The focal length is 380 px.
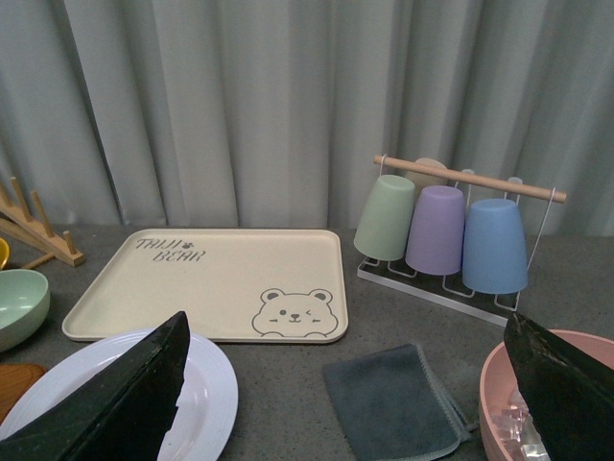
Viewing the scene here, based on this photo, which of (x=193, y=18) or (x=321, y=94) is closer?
(x=193, y=18)

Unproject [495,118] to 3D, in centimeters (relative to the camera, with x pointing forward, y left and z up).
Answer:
(64.5, -31.9, 19.9)

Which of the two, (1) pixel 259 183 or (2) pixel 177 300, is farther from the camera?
(1) pixel 259 183

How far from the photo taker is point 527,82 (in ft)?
1.986

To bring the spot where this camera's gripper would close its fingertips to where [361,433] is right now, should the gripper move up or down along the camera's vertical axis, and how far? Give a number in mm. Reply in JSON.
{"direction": "down", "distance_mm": 173}

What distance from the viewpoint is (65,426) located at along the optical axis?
0.205 feet

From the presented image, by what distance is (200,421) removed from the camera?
376 mm

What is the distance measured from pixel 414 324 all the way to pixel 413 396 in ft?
0.414

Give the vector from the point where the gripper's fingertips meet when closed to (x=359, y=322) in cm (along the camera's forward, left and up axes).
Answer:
(42.2, -6.3, -9.6)

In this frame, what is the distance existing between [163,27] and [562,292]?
716mm

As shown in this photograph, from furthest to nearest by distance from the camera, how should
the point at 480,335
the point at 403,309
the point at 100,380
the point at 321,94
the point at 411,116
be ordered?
the point at 411,116, the point at 321,94, the point at 403,309, the point at 480,335, the point at 100,380

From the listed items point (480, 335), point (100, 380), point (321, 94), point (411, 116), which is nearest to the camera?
point (100, 380)

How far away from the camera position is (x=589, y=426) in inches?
2.92

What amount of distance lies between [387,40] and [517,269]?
385 millimetres

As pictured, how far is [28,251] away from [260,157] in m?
0.452

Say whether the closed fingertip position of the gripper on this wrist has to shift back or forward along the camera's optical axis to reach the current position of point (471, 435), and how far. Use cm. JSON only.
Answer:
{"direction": "forward", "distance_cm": 27.2}

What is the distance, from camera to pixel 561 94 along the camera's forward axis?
635 mm

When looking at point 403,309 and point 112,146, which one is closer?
point 403,309

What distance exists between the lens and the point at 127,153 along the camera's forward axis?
2.172 ft

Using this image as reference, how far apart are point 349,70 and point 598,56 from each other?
1.240 feet

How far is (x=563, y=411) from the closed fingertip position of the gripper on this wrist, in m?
0.053

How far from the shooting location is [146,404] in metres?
0.079

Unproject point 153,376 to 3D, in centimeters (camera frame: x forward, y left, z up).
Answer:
(8.0, 3.3, -3.0)

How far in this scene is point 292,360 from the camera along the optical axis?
0.464 metres

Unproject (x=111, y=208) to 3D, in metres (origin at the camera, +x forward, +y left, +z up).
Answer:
(0.745, 0.384, 0.052)

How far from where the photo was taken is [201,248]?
2.256 ft

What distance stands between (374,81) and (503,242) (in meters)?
0.330
